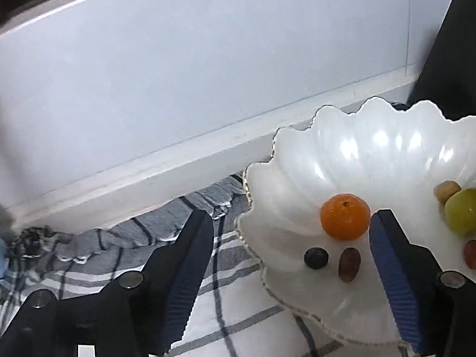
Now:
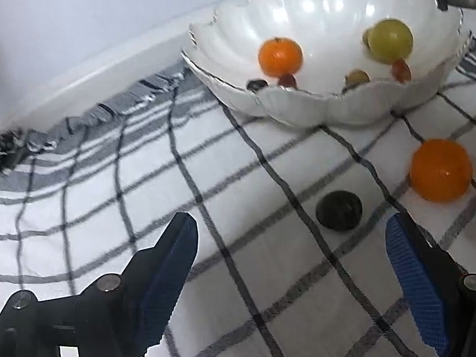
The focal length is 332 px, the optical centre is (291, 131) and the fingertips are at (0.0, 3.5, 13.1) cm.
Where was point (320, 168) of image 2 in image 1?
out of view
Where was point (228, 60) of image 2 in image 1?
[284, 201]
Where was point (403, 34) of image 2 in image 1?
out of view
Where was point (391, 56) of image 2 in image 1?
[463, 225]
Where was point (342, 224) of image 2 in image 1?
out of view
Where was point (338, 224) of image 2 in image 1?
out of view
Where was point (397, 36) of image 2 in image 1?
[475, 211]
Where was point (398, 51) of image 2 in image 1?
[472, 224]
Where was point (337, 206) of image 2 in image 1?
out of view
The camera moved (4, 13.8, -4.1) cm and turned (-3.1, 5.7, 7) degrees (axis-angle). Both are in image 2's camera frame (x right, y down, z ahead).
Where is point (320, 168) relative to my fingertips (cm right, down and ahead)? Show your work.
In image 1: out of view, so can't triangulate
Depth by eye ≈ 25.4 cm
Right of the camera = (x - centre x) * depth / focal length = (320 - 291) * 25.4 / 332 = 2.2 cm
Down from the camera = (y - centre y) * depth / focal length = (168 - 131) * 25.4 / 332 = 2.8 cm
From the fingertips = (right, down, depth) - fingertips = (2.2, 2.8, 25.4) - (0.0, 3.5, 13.1) = (2.2, -0.7, 12.3) cm
Is that point where the fingertips would close? no
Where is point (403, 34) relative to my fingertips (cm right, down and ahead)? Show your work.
In image 1: out of view, so can't triangulate
Depth by eye ≈ 32.0 cm
Right of the camera ≈ 11.6 cm
Down from the camera ≈ -10.1 cm
From the fingertips = (right, down, depth) - fingertips = (11.6, -10.1, 32.0) - (0.0, 3.5, 13.1) = (11.6, -13.6, 18.9) cm
Is that point where the fingertips would close? no
